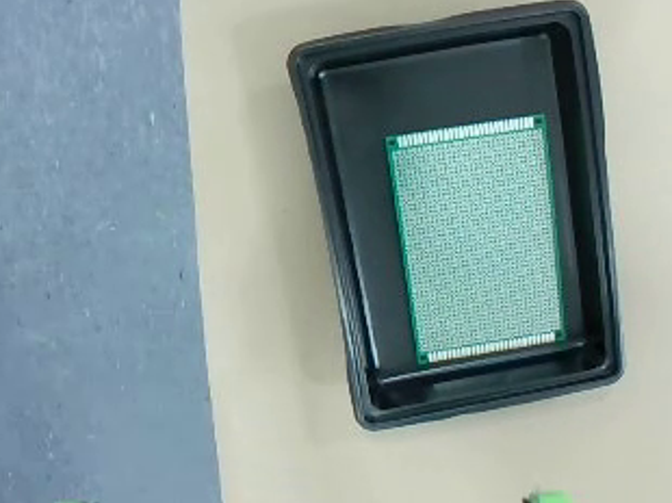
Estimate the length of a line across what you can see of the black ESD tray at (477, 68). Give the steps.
Physical size ~ 13.3 cm
Edges: (328, 237), (606, 190)
Apparent size = sqrt((606 - 328)**2 + (237 - 190)**2) = 282 px
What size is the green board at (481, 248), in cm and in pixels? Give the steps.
Physical size ~ 11.9 cm
Edges: (464, 127), (497, 352)
Apparent size = sqrt((497 - 464)**2 + (352 - 127)**2) = 227 px
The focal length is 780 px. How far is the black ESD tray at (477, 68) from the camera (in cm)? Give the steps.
Depth = focal length * physical size / apparent size = 780 * 13.3 / 282 = 36.8 cm
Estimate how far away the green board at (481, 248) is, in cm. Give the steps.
Depth = focal length * physical size / apparent size = 780 * 11.9 / 227 = 40.9 cm
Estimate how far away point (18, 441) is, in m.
1.431
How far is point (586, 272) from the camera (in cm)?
37.6
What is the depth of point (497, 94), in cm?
36.3
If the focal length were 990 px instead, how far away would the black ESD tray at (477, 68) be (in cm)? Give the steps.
Depth = focal length * physical size / apparent size = 990 * 13.3 / 282 = 46.7 cm
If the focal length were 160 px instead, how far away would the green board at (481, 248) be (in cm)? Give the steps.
Depth = focal length * physical size / apparent size = 160 * 11.9 / 227 = 8.4 cm
